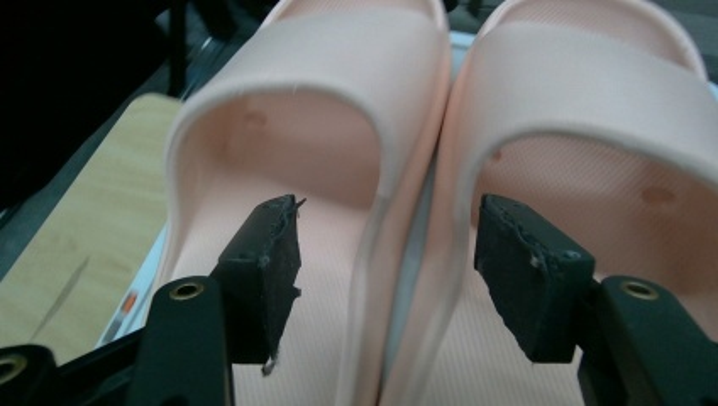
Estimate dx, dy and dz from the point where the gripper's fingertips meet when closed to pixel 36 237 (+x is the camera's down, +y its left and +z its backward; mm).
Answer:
(28, 353, -279)

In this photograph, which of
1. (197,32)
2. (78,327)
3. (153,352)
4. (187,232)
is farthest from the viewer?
(197,32)

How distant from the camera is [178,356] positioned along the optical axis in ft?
0.183

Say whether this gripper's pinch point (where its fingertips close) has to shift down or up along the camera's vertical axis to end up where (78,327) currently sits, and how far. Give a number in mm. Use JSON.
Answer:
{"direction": "down", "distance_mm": 109}

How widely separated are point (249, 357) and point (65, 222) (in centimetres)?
43.3

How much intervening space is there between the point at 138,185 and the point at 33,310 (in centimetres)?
15.3

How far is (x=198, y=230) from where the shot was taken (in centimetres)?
17.8

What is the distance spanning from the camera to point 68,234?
38.8 cm

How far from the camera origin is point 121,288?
356 mm

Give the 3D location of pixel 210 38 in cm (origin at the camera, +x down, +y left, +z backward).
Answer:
(-61.8, 54.5, -136.0)

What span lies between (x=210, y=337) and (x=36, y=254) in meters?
0.451

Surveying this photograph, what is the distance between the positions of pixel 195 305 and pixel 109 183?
1.392ft

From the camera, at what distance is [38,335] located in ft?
1.136

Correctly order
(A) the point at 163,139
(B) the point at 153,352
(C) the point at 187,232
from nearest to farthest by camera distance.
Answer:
(B) the point at 153,352 → (C) the point at 187,232 → (A) the point at 163,139

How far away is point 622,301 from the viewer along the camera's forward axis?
0.061 metres

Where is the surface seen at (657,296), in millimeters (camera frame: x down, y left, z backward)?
(16, -51, -62)

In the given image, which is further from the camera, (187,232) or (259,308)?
(187,232)

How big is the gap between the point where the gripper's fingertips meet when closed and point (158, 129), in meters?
0.412

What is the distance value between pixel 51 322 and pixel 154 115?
0.243 metres

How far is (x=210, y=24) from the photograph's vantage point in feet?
4.318

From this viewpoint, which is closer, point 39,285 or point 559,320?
point 559,320

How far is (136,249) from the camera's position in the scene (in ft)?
1.219

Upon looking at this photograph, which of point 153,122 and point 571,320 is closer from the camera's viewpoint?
point 571,320

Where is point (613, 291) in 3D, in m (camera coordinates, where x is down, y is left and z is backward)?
(0.015, -0.044, -0.063)

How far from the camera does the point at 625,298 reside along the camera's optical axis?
0.061 m

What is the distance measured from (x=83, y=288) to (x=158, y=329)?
38.7 cm

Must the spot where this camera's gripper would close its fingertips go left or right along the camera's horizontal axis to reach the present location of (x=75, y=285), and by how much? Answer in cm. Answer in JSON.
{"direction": "left", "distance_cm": 29.0}
